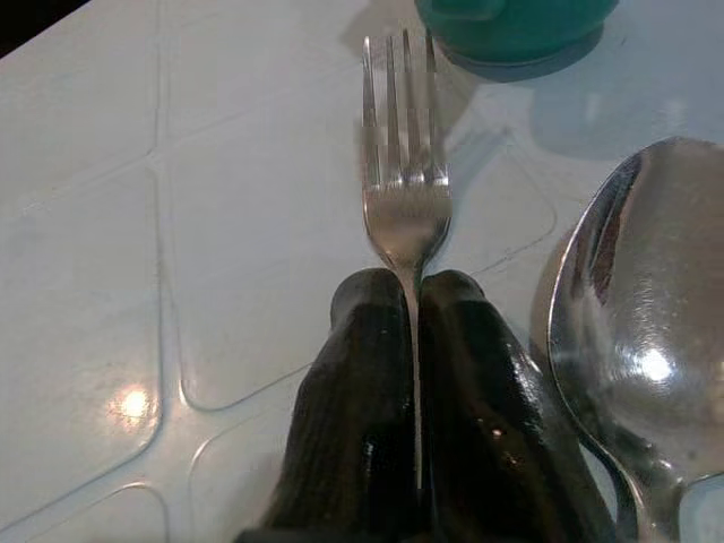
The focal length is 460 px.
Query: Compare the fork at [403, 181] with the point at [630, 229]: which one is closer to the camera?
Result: The point at [630, 229] is closer.
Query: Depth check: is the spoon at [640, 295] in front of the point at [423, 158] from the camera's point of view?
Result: Yes
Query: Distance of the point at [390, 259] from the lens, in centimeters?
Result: Maybe 11.9 centimeters.
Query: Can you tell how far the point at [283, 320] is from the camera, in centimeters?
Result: Its depth is about 11.3 centimeters.
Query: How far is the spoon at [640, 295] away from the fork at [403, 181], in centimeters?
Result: Somewhere around 6.8 centimeters.
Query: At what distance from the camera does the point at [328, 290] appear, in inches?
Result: 4.5 inches from the camera.
